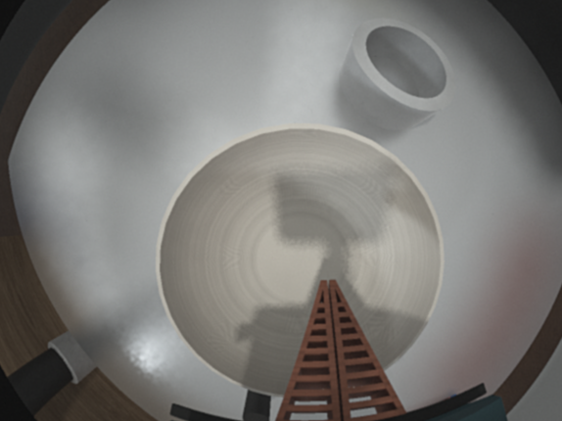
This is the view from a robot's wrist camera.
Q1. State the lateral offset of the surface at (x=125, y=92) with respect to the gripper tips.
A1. Left by 8.3 inches.

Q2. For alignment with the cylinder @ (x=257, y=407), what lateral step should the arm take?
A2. Left by 2.1 inches.

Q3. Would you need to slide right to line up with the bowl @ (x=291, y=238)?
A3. No.

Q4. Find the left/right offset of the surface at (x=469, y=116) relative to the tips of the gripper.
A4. Right by 7.1 inches.

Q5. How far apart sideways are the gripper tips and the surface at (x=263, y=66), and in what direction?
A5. Left by 2.0 inches.

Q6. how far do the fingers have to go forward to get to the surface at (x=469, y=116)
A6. About 5.8 inches.

